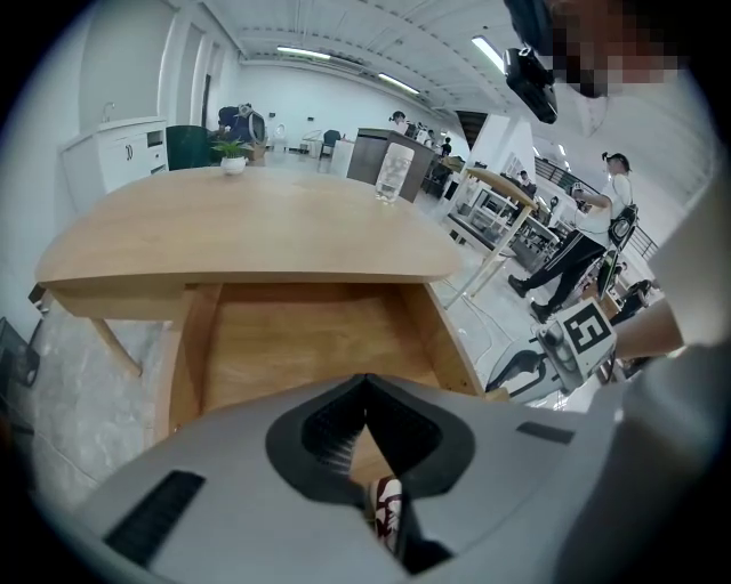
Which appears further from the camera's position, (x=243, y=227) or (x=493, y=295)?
(x=493, y=295)

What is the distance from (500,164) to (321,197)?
454.4 cm

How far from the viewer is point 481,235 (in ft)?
2.374

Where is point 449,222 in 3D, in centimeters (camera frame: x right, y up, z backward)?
(45.2, 36.0, -81.9)

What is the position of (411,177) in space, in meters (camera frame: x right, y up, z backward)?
(0.420, 0.995, -1.317)

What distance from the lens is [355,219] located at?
0.939ft

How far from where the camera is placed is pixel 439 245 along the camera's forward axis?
0.319m

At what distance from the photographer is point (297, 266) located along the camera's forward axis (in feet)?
0.543

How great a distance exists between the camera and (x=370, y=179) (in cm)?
131.7

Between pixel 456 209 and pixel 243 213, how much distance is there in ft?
14.407

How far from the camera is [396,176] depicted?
38.8 centimetres

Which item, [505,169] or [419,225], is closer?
[419,225]

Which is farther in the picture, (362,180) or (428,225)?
(362,180)

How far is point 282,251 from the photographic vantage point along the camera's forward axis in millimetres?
175

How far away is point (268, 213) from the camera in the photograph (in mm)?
225

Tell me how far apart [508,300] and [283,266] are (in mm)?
1799

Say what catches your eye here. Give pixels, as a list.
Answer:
- white cabinet [128,147]

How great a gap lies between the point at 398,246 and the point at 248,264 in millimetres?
202
